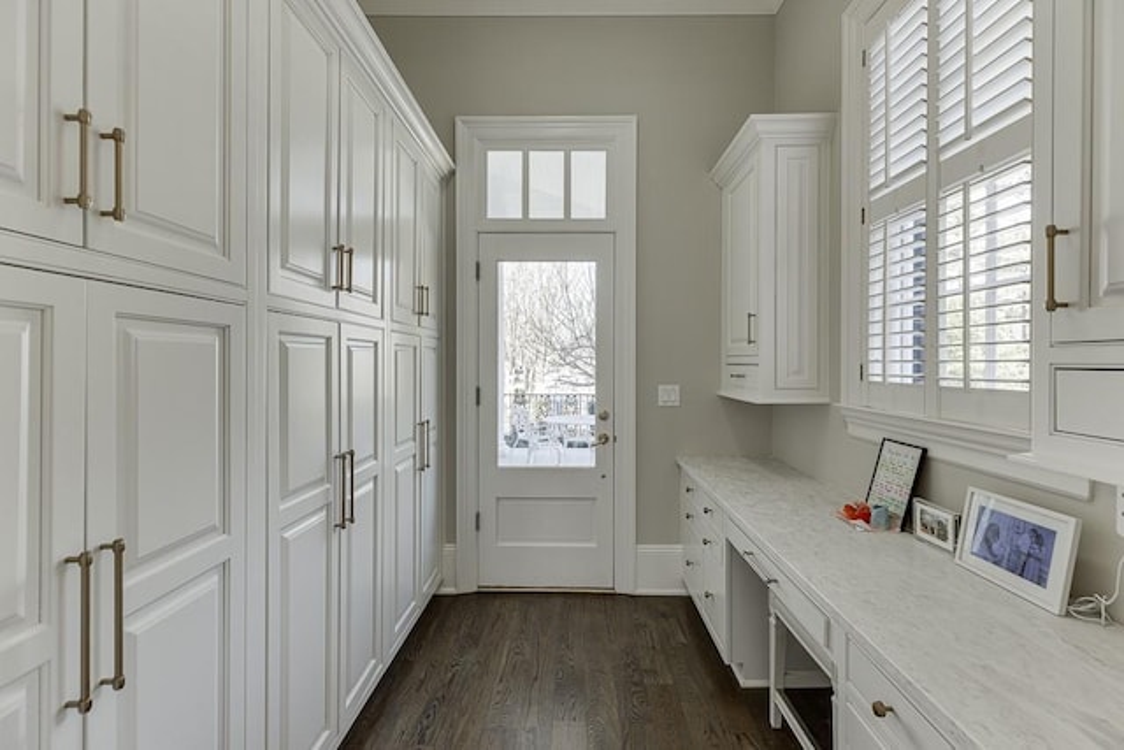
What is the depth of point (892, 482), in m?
2.029
